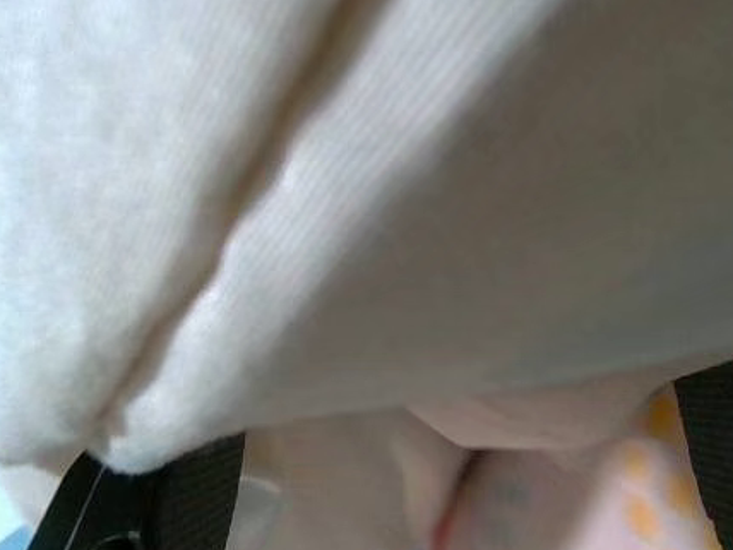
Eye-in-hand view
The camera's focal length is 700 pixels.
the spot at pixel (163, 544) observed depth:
3 inches
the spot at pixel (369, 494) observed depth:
5 inches
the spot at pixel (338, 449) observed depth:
4 inches
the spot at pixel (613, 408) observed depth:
4 inches
